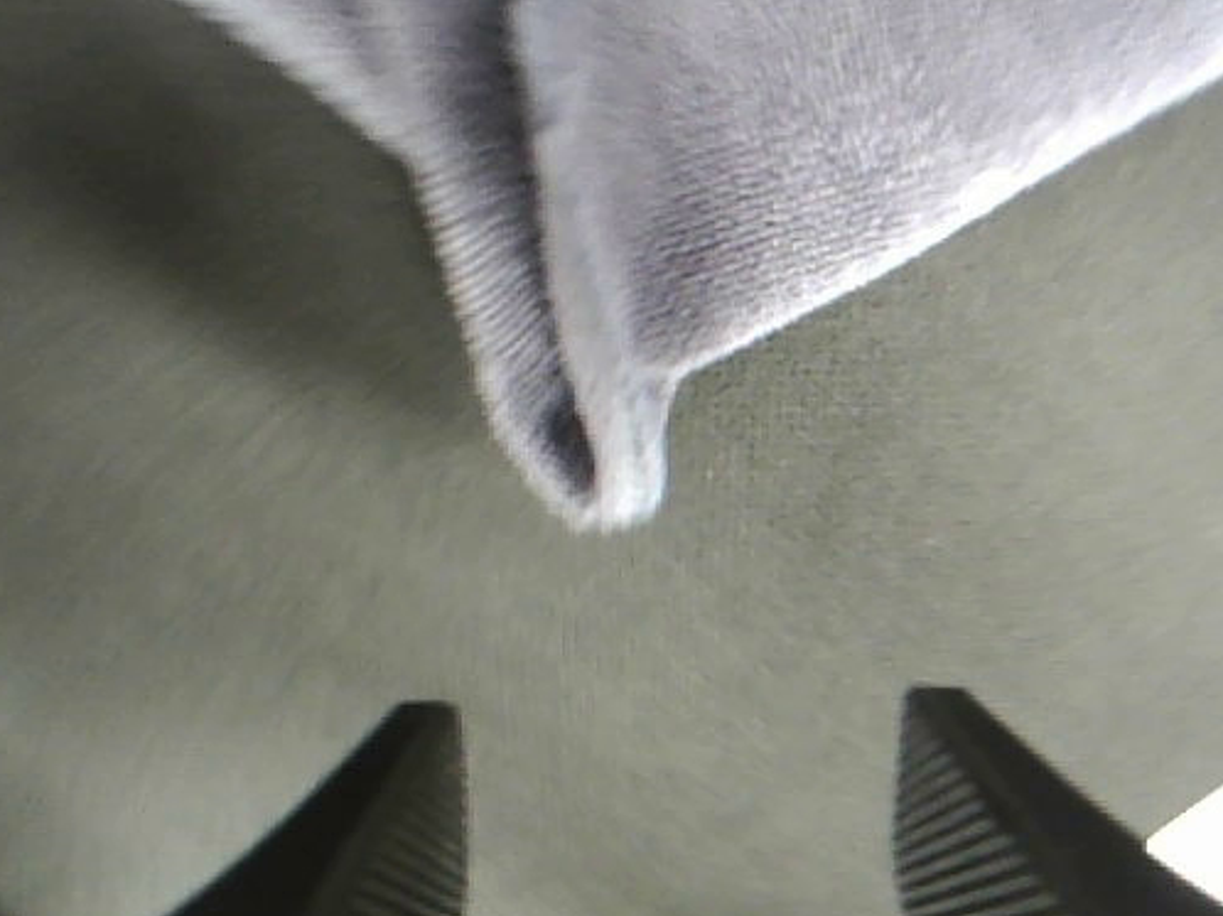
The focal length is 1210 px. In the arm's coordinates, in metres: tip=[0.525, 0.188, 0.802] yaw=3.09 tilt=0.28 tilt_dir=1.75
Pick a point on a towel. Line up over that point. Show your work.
Towel: pixel (671, 138)
Going straight down, the gripper lands at: (637, 416)
Error right in the image ≈ 0.004 m
Error up in the image ≈ 0.039 m
Image right, in the arm's axes = (cos(yaw), sin(yaw)) = (cos(3.09), sin(3.09)) = (-0.999, 0.052)
Image up, in the arm's axes = (-sin(yaw), cos(yaw)) = (-0.052, -0.999)
Move = error right · image right + error up · image up = 0.004 · (-0.999, 0.052) + 0.039 · (-0.052, -0.999) = (-0.006, -0.039) m
New position = tip + move = (0.525, 0.188) + (-0.006, -0.039) = (0.519, 0.149) m
Length of the move = √((-0.006)² + (-0.039)²) = 0.039 m
Already lined up (within 0.02 m)? 0.039 ≥ 0.02, so no
